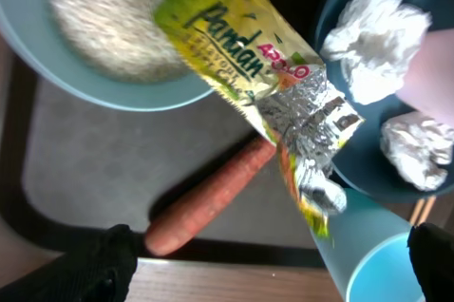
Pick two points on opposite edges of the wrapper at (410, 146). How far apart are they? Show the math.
Real size: about 5.7 cm
Edge pixels: (382, 133), (447, 164)
Apparent size = sqrt((447 - 382)^2 + (164 - 133)^2) = 72 px
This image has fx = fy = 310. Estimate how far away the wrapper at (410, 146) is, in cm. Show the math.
Distance = focal length * real size / apparent size = 310 * 5.7 / 72 = 24.5 cm
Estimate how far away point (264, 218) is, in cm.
25.9
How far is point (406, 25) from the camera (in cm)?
20.7
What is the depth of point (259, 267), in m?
0.262
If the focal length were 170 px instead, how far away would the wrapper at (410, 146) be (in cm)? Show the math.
Distance = focal length * real size / apparent size = 170 * 5.7 / 72 = 13.5 cm
